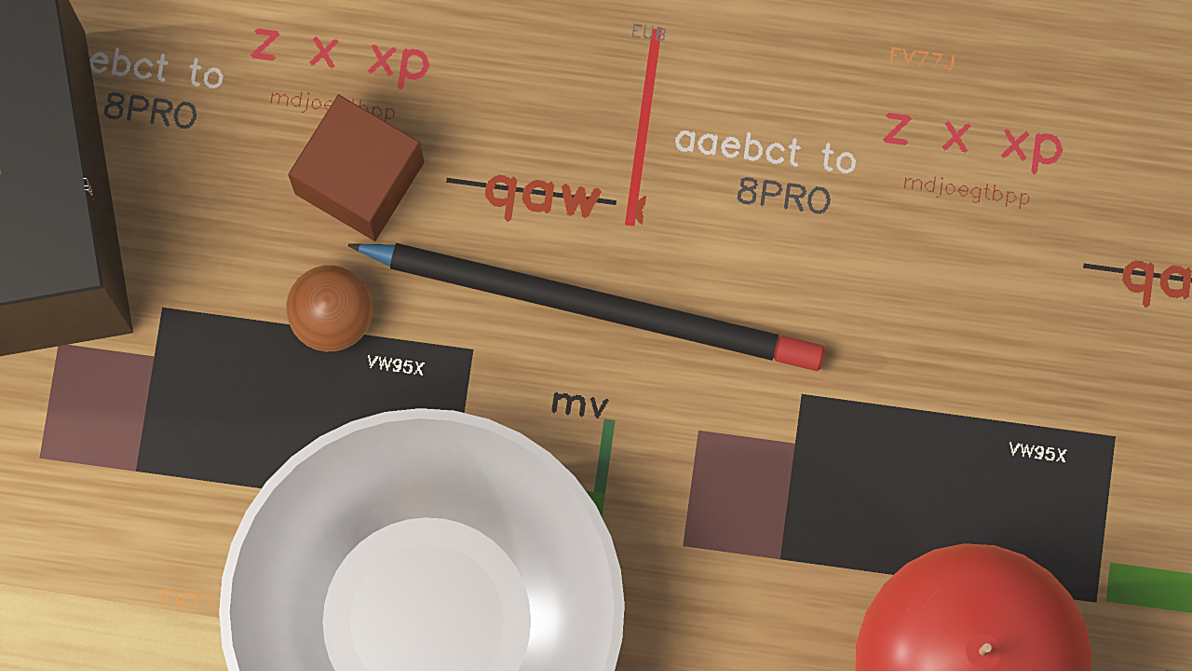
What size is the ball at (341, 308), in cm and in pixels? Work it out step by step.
Physical size ≈ 2.6 cm
Opposite edges: (286, 308), (372, 308)
Size in pixels = 372 − 286 = 86 px
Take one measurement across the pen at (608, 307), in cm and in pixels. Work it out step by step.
Physical size ≈ 14.8 cm
Opposite edges: (348, 245), (823, 359)
Size in pixels = √((823 − 348)² + (359 − 245)²) = 488 px
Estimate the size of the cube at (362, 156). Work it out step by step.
Physical size ≈ 3.4 cm
Opposite edges: (328, 213), (384, 121)
Size in pixels = √((384 − 328)² + (213 − 121)²) = 108 px
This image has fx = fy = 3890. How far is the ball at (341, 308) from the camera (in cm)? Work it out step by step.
Depth = focal length × physical size ÷ size in pixels = 3890 × 2.6 ÷ 86 = 117.6 cm
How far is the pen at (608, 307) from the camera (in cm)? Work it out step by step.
Depth = focal length × physical size ÷ size in pixels = 3890 × 14.8 ÷ 488 = 118.0 cm
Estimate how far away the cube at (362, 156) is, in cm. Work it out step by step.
Depth = focal length × physical size ÷ size in pixels = 3890 × 3.4 ÷ 108 = 122.5 cm
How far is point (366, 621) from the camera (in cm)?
116.3
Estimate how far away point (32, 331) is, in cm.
115.3
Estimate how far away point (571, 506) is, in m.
1.143
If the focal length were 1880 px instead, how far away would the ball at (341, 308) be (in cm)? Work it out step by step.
Depth = focal length × physical size ÷ size in pixels = 1880 × 2.6 ÷ 86 = 56.8 cm
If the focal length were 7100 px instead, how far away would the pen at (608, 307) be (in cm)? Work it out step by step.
Depth = focal length × physical size ÷ size in pixels = 7100 × 14.8 ÷ 488 = 215.3 cm
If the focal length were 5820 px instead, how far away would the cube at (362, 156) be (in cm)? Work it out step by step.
Depth = focal length × physical size ÷ size in pixels = 5820 × 3.4 ÷ 108 = 183.2 cm
